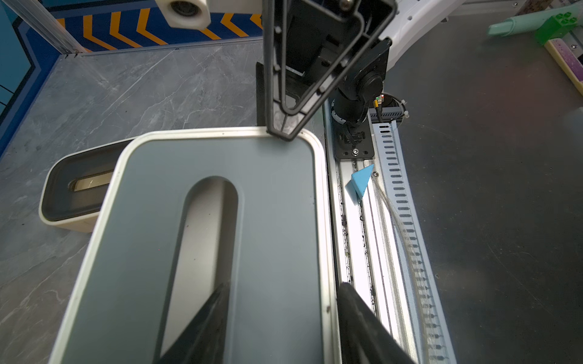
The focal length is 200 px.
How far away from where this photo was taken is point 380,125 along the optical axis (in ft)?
1.304

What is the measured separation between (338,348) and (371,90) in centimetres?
30.5

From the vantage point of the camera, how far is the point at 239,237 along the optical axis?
0.103 meters

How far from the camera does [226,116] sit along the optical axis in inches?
17.28

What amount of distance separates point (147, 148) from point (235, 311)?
4.03 inches

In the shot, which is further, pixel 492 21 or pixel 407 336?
pixel 492 21

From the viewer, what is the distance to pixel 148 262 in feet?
0.335

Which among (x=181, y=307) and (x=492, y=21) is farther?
(x=492, y=21)

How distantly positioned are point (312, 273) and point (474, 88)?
1.729 feet

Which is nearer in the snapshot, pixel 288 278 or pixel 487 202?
pixel 288 278

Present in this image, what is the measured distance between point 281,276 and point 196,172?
0.236ft

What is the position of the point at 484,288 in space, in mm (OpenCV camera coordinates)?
(277, 144, 284)

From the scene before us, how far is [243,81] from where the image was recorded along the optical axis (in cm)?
47.2

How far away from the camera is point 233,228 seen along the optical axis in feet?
0.356

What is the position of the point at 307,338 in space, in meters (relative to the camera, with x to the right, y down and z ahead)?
(0.009, 0.061, 0.083)

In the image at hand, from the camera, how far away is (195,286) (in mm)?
100

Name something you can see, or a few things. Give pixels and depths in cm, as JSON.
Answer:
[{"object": "rail", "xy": [356, 239], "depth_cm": 32.6}]

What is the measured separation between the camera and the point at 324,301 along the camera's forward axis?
0.087m
